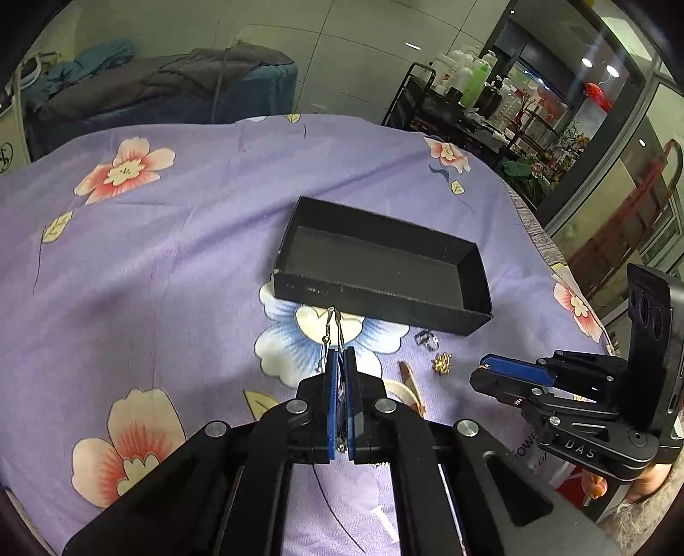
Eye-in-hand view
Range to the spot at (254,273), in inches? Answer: 9.2 inches
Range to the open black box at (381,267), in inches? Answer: 10.6 inches
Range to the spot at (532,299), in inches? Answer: 11.7 inches
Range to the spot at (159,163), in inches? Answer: 11.1 inches
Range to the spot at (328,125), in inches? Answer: 16.8 inches
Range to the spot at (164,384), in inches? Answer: 6.1 inches
